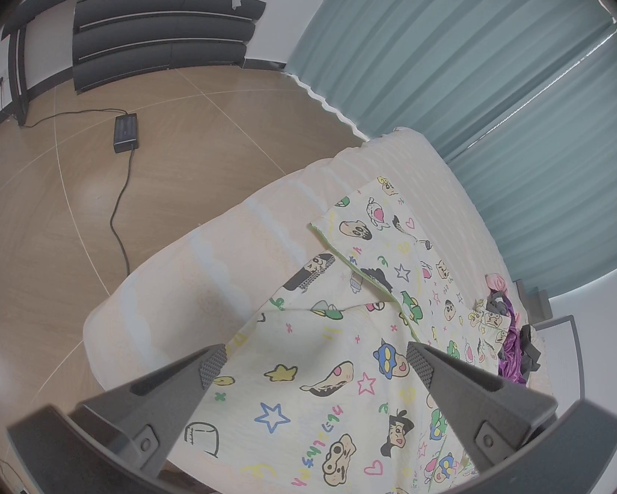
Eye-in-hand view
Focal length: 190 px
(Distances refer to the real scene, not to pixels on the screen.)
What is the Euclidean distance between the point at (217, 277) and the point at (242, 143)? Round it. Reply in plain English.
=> Somewhere around 87 cm.
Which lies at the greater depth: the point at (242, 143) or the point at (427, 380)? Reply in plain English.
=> The point at (242, 143), it's more distant.
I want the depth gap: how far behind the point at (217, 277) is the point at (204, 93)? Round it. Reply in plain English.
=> Depth difference is 69 cm.
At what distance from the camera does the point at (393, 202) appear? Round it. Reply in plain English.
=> It's 33 cm away.
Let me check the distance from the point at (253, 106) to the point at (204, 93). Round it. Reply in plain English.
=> Around 30 cm.
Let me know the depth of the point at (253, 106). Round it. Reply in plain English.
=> Around 99 cm.
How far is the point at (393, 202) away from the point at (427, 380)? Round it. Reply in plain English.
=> 32 cm
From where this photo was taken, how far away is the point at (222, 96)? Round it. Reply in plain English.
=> It's about 91 cm away.
